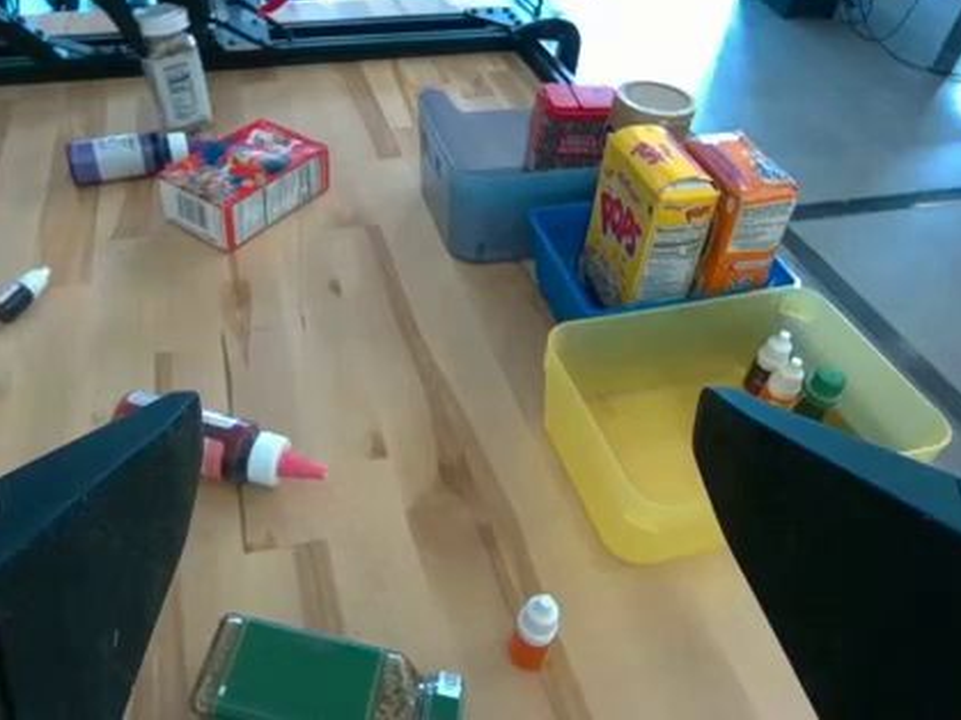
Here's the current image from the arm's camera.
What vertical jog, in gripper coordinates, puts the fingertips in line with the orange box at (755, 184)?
The gripper's vertical error to the orange box at (755, 184), expressed in its own frame, is 3.1 cm down.

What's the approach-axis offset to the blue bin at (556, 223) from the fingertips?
That'd be 41.6 cm.

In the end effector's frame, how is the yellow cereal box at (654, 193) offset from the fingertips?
Measured from the fingertips in the end effector's frame, the yellow cereal box at (654, 193) lies 13.8 cm right, 3.6 cm down and 32.8 cm forward.

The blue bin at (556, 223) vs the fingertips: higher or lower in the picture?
The blue bin at (556, 223) is higher in the picture.

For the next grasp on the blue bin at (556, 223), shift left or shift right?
I'd say right.

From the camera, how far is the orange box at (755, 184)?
The orange box at (755, 184) sits about 43.0 cm away.

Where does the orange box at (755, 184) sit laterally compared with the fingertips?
It's 19.8 cm right.

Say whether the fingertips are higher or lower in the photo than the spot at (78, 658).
In the photo, the fingertips appear higher than the spot at (78, 658).

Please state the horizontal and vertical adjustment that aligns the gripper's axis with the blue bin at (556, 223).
The in-plane displacement from the gripper axis to the blue bin at (556, 223) amounts to 10.2 cm right and 7.7 cm down.

